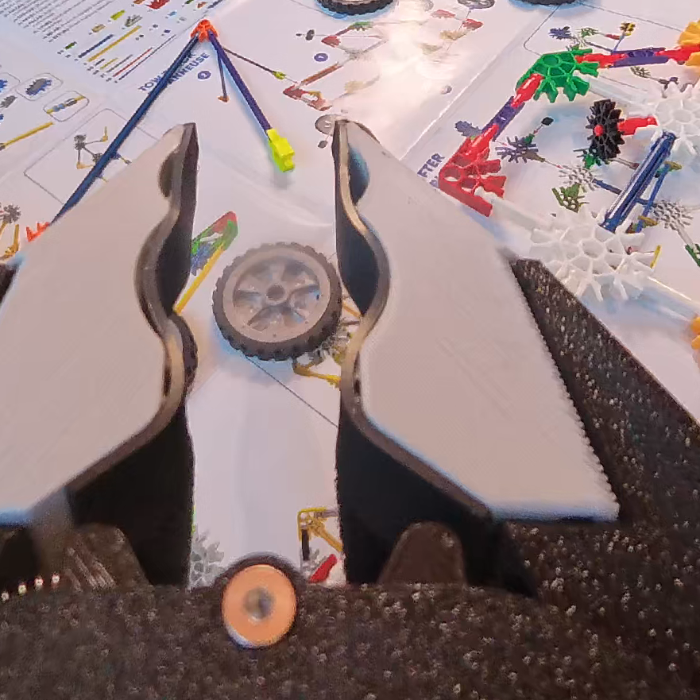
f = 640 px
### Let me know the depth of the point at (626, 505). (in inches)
About 2.9 in from the camera.

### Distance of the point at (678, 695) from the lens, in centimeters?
Around 5.8 cm.

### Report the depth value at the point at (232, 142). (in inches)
Estimated at 10.5 in.

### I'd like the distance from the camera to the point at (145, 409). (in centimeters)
7.4 cm from the camera.

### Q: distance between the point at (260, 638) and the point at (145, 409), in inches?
I get 1.1 in.

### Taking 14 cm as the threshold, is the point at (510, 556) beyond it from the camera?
No

